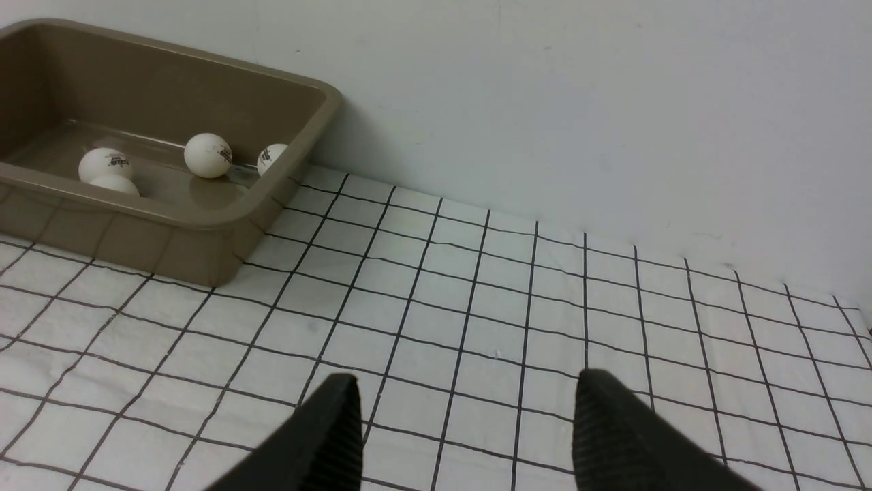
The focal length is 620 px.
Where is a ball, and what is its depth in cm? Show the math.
Pixel: (207, 149)
Endpoints: (208, 133), (208, 178)
Apparent span = 178 - 133 = 45 px
Physical span ≈ 3.9 cm
Depth = focal length · physical span / apparent span = 620 · 3.9 / 45 = 53.7 cm
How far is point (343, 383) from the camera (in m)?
0.110
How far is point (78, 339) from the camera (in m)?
0.409
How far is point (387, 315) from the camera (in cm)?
47.4
